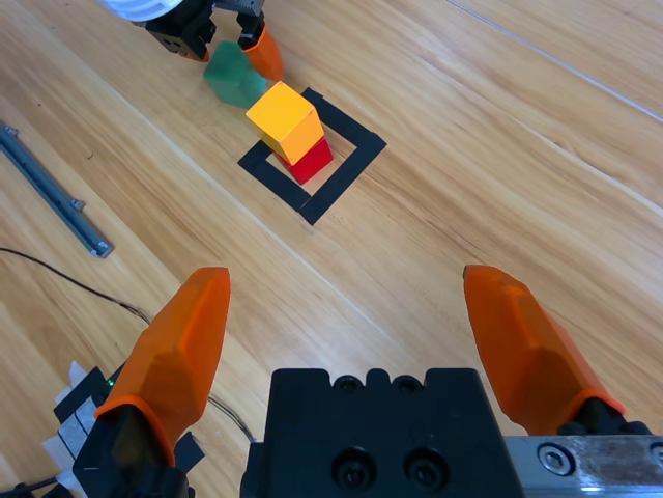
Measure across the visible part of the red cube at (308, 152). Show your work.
Physical size ≈ 4.0 cm
Edge pixels: (288, 168), (325, 140)
Size in the image = √((325 - 288)² + (168 - 140)²) = 46 px
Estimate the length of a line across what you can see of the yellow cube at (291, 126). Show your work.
Physical size ≈ 5.2 cm
Edge pixels: (262, 97), (311, 146)
Size in the image = √((311 - 262)² + (146 - 97)²) = 69 px
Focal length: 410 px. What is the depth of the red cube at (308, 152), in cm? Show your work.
Depth = focal length × physical size / size in the image = 410 × 4.0 / 46 = 35.7 cm
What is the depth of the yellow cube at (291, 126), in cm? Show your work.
Depth = focal length × physical size / size in the image = 410 × 5.2 / 69 = 30.9 cm
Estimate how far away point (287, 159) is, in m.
0.324
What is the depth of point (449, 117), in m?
0.366
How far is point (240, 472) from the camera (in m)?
0.327
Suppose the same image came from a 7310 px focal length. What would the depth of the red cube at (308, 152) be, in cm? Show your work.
Depth = focal length × physical size / size in the image = 7310 × 4.0 / 46 = 635.7 cm
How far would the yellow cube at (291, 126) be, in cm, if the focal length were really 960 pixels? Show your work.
Depth = focal length × physical size / size in the image = 960 × 5.2 / 69 = 72.3 cm
